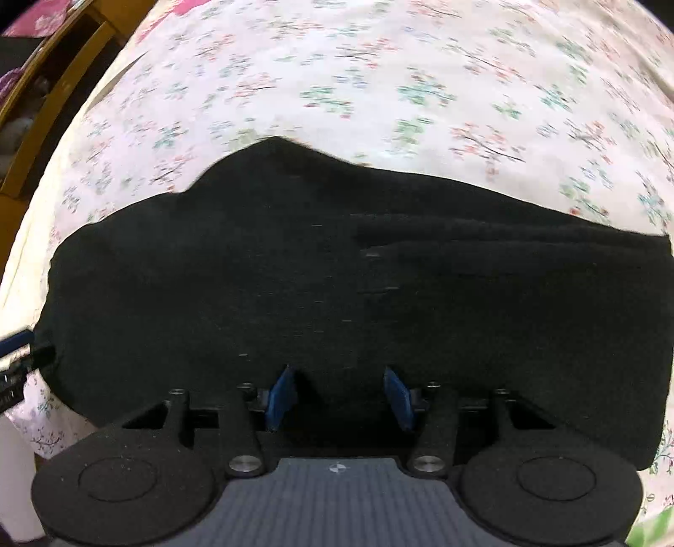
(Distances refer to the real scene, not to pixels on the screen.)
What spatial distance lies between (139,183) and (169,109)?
0.286 feet

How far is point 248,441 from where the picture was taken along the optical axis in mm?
61

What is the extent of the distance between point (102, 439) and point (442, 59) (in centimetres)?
29.3

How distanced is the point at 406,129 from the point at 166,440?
206 mm

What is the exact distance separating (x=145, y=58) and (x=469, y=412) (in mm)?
542

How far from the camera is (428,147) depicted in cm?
17.7

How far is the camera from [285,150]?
0.638 feet

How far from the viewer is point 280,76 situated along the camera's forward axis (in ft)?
0.702

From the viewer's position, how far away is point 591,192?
150 mm

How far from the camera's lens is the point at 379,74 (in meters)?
0.195

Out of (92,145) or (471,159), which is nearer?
(471,159)

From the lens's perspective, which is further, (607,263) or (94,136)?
(94,136)

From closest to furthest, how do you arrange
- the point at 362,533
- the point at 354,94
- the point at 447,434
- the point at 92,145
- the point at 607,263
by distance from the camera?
the point at 362,533 < the point at 447,434 < the point at 607,263 < the point at 354,94 < the point at 92,145

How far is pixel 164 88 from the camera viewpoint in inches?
10.05

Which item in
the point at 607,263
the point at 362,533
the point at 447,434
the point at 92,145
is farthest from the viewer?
the point at 92,145

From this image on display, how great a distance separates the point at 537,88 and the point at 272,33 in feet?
0.834

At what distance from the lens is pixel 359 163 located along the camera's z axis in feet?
0.598

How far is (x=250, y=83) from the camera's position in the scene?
0.724 ft

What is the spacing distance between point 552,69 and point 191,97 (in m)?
0.336

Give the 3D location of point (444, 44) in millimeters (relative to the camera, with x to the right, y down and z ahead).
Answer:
(88, -210, 189)

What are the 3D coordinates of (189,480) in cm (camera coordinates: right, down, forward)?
(-2.8, 3.5, 4.6)

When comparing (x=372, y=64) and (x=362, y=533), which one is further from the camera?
(x=372, y=64)

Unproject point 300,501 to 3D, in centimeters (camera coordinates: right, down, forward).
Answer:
(-0.7, 3.6, 4.5)
